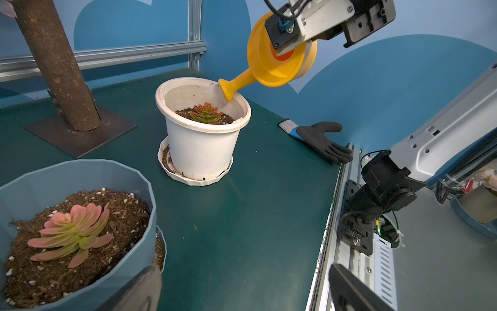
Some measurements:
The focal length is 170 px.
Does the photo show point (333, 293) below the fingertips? yes
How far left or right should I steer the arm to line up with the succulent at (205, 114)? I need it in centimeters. left 7.3 cm
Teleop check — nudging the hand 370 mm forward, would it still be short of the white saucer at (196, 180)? no
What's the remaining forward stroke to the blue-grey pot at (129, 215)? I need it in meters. about 0.098 m
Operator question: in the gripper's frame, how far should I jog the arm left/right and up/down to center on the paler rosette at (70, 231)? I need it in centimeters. left 16.8 cm, down 3.6 cm
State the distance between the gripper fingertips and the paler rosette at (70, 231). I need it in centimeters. about 18.2 cm
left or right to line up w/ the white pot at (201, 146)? left
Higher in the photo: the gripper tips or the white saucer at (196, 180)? the white saucer at (196, 180)
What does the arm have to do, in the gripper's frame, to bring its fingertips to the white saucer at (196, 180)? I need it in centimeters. left 9.6 cm, down 8.6 cm, forward 23.5 cm
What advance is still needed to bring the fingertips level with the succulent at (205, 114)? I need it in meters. about 0.263 m
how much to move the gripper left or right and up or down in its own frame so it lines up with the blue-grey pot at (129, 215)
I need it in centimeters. left 13.7 cm, down 5.0 cm
